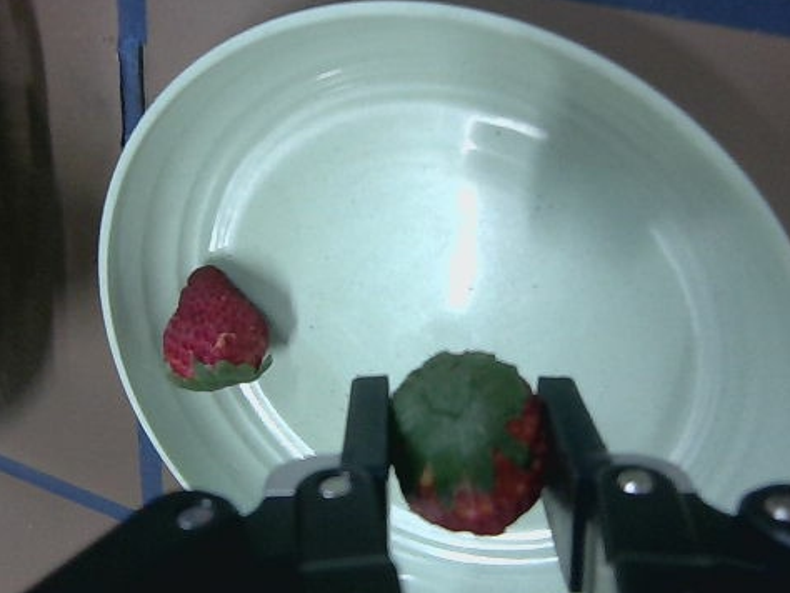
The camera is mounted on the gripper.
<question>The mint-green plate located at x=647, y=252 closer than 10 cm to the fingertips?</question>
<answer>Yes</answer>
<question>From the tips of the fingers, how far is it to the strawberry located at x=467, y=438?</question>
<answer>Around 0.031 m</answer>
